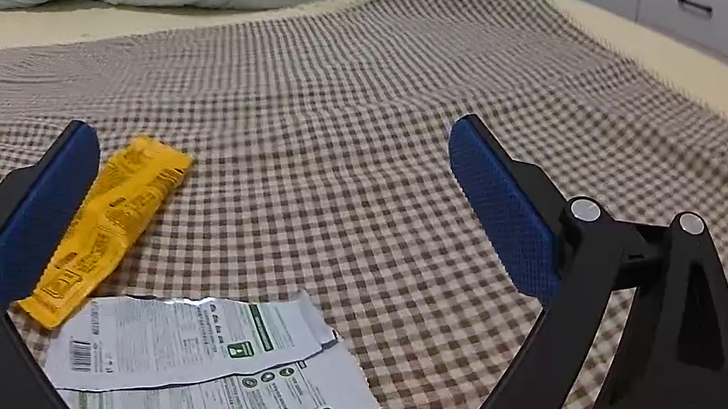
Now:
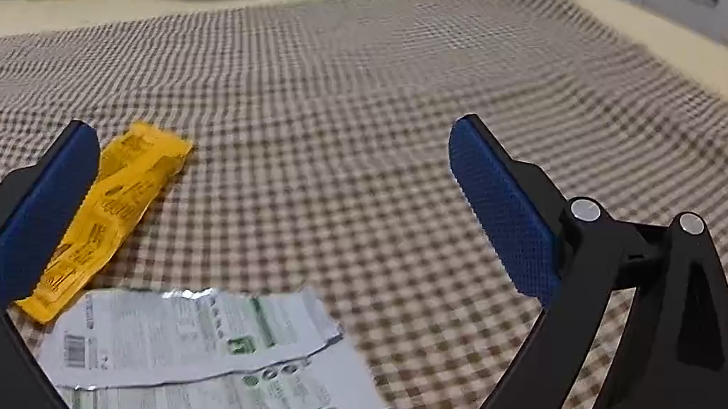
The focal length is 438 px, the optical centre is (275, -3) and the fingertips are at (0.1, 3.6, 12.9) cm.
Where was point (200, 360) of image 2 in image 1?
[201, 364]
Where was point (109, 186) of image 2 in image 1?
[112, 198]
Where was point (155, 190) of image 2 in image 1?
[157, 202]
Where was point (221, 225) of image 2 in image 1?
[220, 235]
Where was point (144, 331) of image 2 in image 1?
[148, 336]
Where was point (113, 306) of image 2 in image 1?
[117, 312]
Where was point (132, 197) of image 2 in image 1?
[134, 209]
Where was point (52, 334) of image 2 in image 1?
[59, 339]
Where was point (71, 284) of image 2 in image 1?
[77, 291]
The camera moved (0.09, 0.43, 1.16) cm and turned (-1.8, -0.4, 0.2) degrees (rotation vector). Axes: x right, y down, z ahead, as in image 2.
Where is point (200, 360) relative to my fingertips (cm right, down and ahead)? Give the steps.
In image 1: (201, 364)
Lens distortion: too large to triangulate
Depth by eye ≈ 16.7 cm
Right of the camera ≈ -3.9 cm
Down from the camera ≈ 19.1 cm
Offset = (right, down, depth) − fingertips = (-3.9, 19.1, 16.7) − (0.1, 3.6, 12.9) = (-4.0, 15.5, 3.8) cm
Between the fingers? no
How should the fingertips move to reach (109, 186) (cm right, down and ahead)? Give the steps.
In image 1: (112, 198)
Lens distortion: too large to triangulate
Depth by eye ≈ 28.9 cm
Right of the camera ≈ -12.5 cm
Down from the camera ≈ 14.2 cm
Offset = (right, down, depth) − fingertips = (-12.5, 14.2, 28.9) − (0.1, 3.6, 12.9) = (-12.6, 10.6, 16.0) cm
Between the fingers? no
